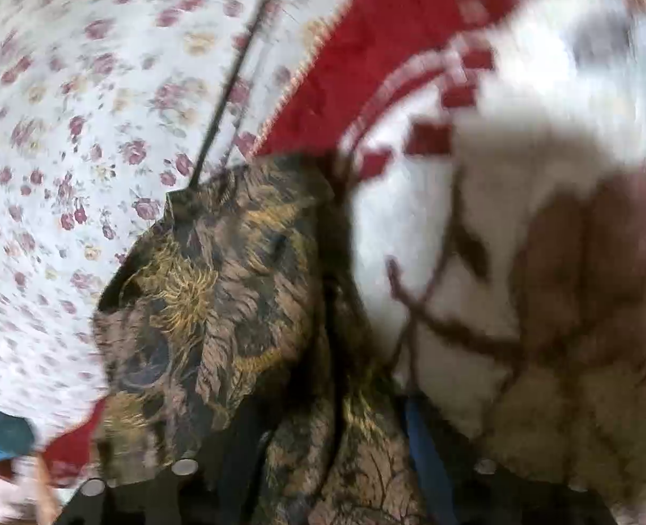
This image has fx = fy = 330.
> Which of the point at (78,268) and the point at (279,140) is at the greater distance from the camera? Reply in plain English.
The point at (78,268) is farther.
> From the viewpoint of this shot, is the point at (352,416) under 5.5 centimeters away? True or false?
False
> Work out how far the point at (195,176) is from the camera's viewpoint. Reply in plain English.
Around 28.4 centimeters.
